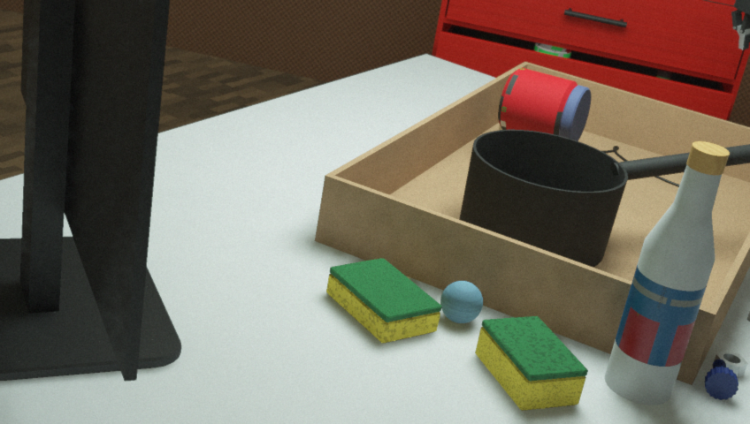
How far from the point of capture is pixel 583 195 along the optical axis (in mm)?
1139

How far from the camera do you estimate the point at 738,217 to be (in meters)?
1.41

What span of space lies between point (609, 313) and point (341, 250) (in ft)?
0.92

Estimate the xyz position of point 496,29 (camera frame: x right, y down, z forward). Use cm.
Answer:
(25.2, -37.8, 231.4)

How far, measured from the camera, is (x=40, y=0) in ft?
2.69

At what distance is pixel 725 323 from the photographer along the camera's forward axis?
114.1 cm

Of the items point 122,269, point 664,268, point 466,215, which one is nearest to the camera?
point 122,269

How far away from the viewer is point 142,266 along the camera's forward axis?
26.82 inches

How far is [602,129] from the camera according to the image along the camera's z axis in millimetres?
1603

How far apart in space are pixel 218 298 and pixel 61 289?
14.0cm

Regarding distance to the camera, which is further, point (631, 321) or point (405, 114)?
point (405, 114)

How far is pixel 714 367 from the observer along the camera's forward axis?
40.27 inches

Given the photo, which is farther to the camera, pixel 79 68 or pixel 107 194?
pixel 79 68

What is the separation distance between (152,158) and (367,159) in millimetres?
559

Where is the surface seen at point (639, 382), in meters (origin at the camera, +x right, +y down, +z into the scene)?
(0.229, 0.148, 0.968)

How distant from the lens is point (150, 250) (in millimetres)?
1084

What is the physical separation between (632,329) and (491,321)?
122mm
